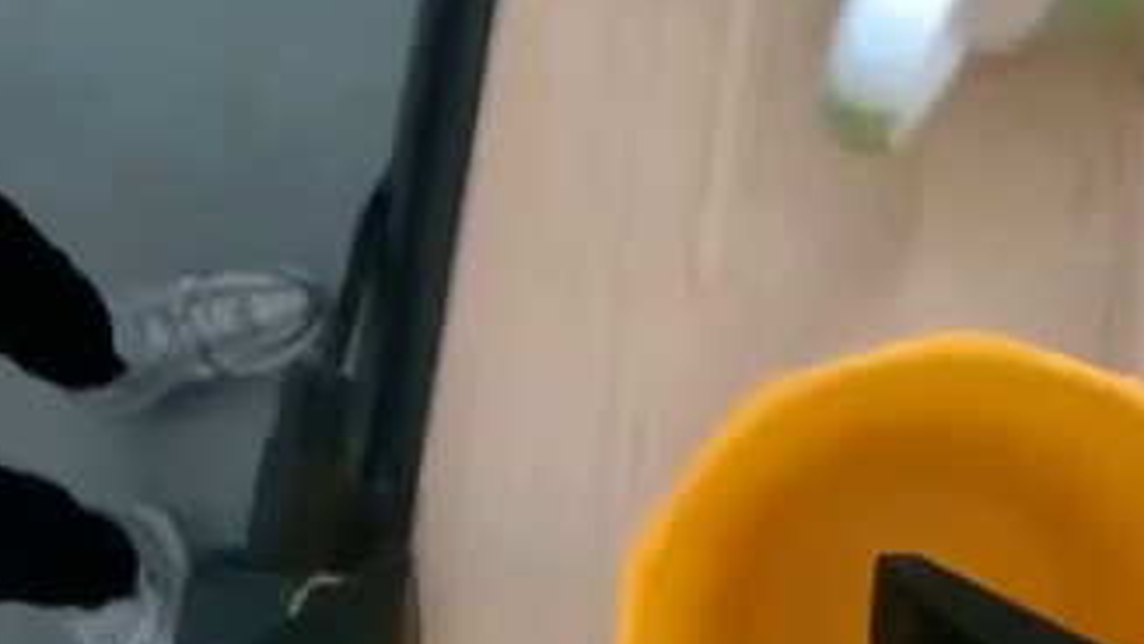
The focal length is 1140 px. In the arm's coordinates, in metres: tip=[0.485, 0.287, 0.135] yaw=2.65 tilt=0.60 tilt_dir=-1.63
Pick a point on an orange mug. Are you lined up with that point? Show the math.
Orange mug: pixel (806, 642)
Spot straight below the gripper: (759, 601)
Gap right in the image ~ 0.007 m
Gap up in the image ~ -0.007 m
Image right, in the arm's axes = (cos(yaw), sin(yaw)) = (cos(2.65), sin(2.65)) = (-0.882, 0.472)
Image up, in the arm's axes = (-sin(yaw), cos(yaw)) = (-0.472, -0.882)
Move = gap right * image right + gap up * image up = 0.007 * (-0.882, 0.472) + (-0.007) * (-0.472, -0.882) = (-0.003, 0.009) m
Target = tip + move = (0.485, 0.287) + (-0.003, 0.009) = (0.482, 0.296) m
Length of the move = sqrt((-0.003)**2 + 0.009**2) = 0.009 m
Lined up (within 0.02 m)? 0.009 < 0.02, so yes
